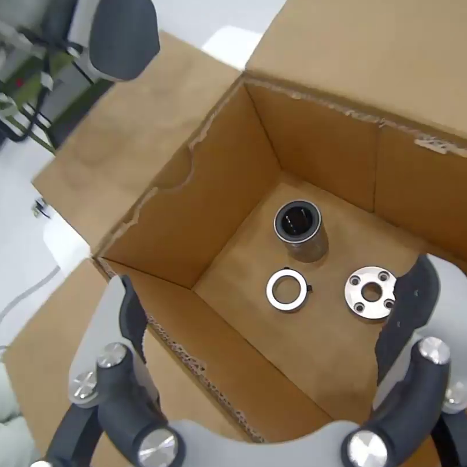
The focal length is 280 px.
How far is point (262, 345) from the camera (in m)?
0.330
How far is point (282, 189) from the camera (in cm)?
38.7
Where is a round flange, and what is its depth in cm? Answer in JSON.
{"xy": [374, 307], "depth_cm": 28.2}
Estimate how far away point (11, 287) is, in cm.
138.2
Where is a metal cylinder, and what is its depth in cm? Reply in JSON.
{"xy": [297, 222], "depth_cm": 31.1}
